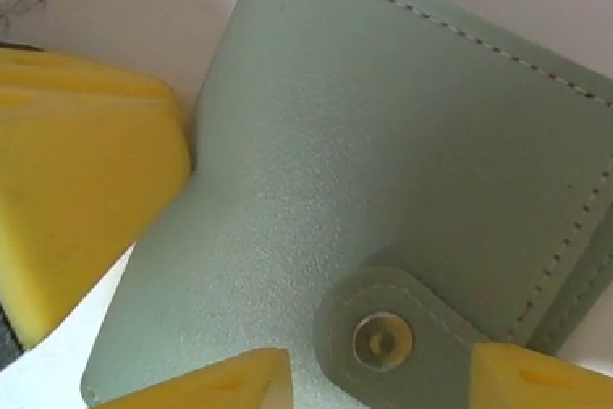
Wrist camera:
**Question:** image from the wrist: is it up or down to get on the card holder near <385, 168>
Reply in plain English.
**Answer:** In this camera frame, the fingers aim at the card holder near <385, 168> once they move up.

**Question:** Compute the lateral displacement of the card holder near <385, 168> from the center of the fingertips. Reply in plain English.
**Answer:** Compared with the fingertips, the card holder near <385, 168> sits off to the side by 1 mm right.

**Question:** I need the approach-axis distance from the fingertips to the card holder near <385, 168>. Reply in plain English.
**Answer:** The approach-axis offset between the TCP and the card holder near <385, 168> is 23 mm.

